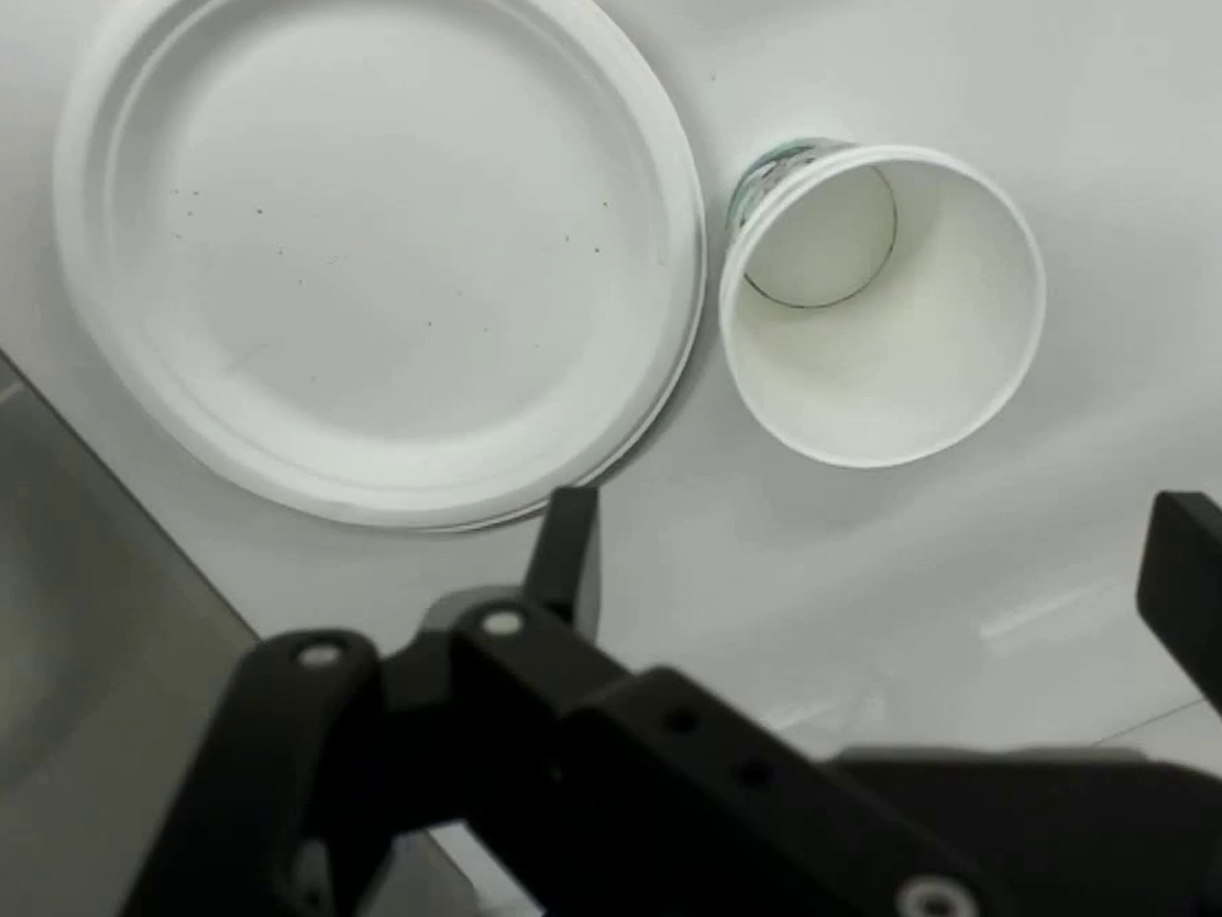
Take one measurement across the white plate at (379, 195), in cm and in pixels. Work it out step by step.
True size ~ 22.9 cm
Edges: (57, 226), (702, 226)
Size in the image = 702 - 57 = 645 px
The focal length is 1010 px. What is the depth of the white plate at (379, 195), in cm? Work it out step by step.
Depth = focal length * true size / size in the image = 1010 * 22.9 / 645 = 35.9 cm
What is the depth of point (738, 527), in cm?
44.3
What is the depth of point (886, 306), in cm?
39.2
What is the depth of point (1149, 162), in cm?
38.4
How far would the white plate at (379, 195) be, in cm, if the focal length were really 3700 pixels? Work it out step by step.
Depth = focal length * true size / size in the image = 3700 * 22.9 / 645 = 131.4 cm
